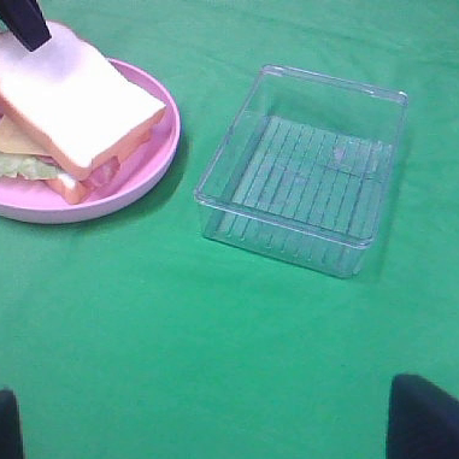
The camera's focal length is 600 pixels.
the bread slice at (x=60, y=90) width estimate ... 9.3 cm
measured distance the bread slice at (x=60, y=90) to the plate at (x=21, y=199) ... 9.2 cm
